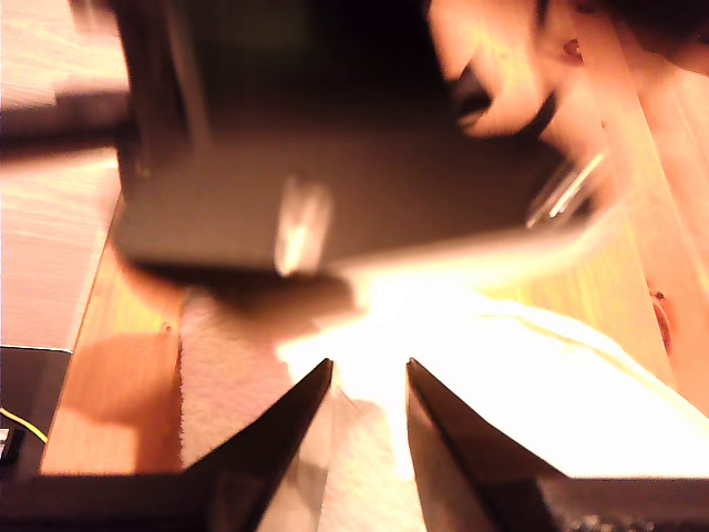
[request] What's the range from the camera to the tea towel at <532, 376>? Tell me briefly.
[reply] Looks like 10.9 inches.
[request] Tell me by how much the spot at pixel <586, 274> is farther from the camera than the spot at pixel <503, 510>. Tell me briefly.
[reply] By about 10.0 inches.
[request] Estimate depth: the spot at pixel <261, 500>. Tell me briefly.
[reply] Its depth is about 2.8 inches.
